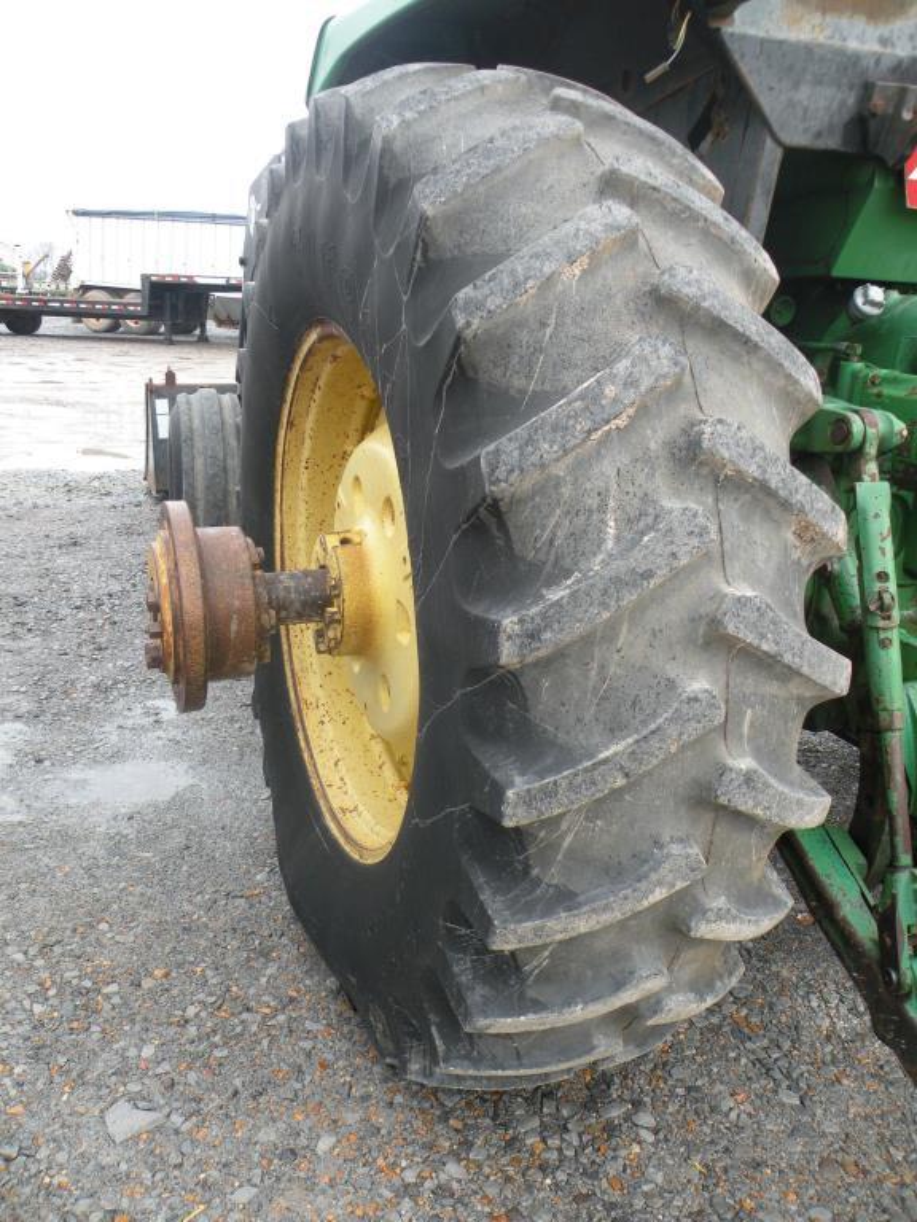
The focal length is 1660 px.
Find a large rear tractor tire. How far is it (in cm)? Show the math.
Pixel: (526, 565)
Edges: (486, 72), (565, 1066)
Apparent size = √((565 − 486)² + (1066 − 72)²) = 997 px
Physical size ≈ 165.5 cm
Distance = focal length × physical size ÷ apparent size = 1660 × 165.5 ÷ 997 = 275.6 cm
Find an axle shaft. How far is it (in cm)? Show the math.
Pixel: (220, 603)
Edges: (147, 624), (330, 575)
Apparent size = √((330 − 147)² + (624 − 575)²) = 189 px
Physical size ≈ 37.8 cm
Distance = focal length × physical size ÷ apparent size = 1660 × 37.8 ÷ 189 = 332.0 cm
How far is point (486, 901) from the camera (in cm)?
273.3
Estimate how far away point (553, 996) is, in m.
2.781
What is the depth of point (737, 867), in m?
2.772
